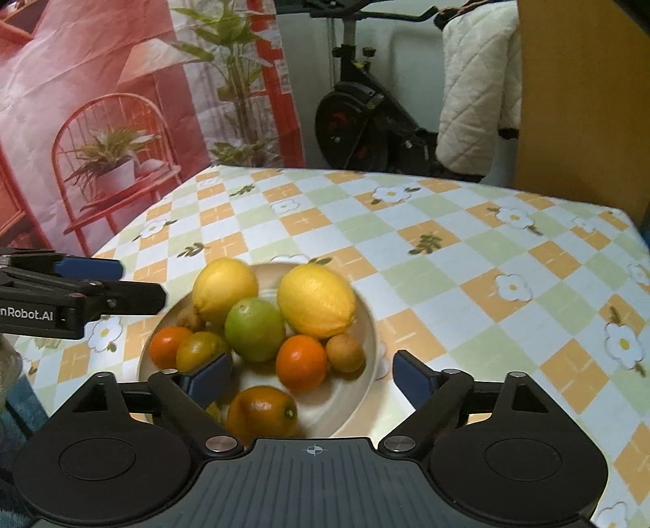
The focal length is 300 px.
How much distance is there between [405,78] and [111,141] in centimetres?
124.8

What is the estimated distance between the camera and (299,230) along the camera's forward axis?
0.38 m

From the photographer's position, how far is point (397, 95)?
1215 mm

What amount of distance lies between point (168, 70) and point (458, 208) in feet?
3.12

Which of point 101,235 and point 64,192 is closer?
point 64,192

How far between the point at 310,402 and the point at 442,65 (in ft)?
4.46

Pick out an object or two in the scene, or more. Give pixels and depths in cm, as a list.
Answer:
- green fruit [255,335]: 21.2 cm
- red backdrop [102,122]: 67.3 cm
- beige plate [368,325]: 21.9 cm
- orange [262,414]: 16.4 cm
- exercise bike [358,122]: 113.7 cm

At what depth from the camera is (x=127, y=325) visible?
0.30 m

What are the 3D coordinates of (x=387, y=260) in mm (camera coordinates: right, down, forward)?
(78, -25, 312)

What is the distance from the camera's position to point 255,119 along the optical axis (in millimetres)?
996

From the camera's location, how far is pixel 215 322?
0.801 ft

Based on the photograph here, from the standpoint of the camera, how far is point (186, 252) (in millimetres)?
392

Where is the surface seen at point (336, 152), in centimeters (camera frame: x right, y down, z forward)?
(11.2, -63.5, 136.6)

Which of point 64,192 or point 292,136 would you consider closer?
point 64,192

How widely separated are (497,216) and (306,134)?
53.93 inches

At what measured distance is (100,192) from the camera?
78.3cm

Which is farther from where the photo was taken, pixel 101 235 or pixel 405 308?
pixel 101 235

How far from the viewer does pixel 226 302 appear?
0.24 meters
